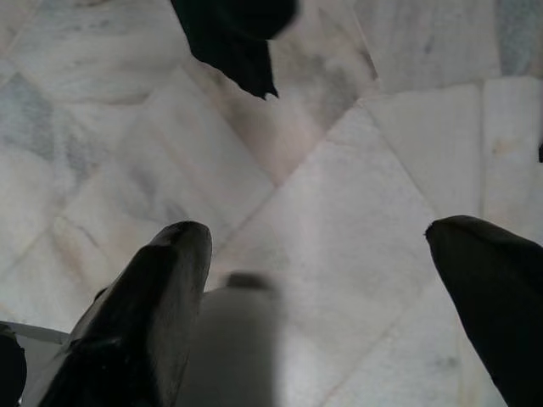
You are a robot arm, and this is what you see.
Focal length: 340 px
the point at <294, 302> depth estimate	25.1 inches
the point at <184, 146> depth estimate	25.9 inches
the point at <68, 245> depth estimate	25.6 inches
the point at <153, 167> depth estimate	25.9 inches
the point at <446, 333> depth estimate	24.9 inches
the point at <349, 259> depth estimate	25.3 inches
